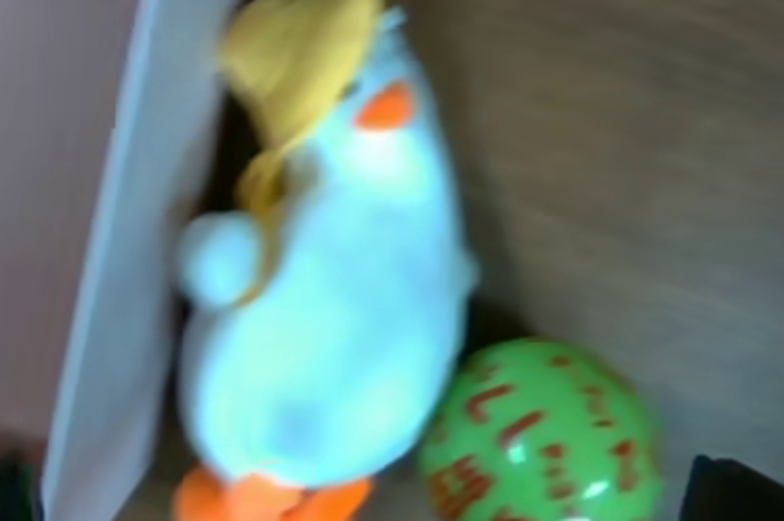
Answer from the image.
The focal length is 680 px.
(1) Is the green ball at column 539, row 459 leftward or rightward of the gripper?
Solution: Pretty sure it's right.
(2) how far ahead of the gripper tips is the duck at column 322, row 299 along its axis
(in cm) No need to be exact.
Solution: Estimated 7cm.
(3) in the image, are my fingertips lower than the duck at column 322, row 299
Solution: Yes.
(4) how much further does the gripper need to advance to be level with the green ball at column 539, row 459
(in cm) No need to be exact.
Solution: Approx. 6cm.
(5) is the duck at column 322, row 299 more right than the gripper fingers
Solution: No
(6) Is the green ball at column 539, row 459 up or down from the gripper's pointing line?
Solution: Move down.
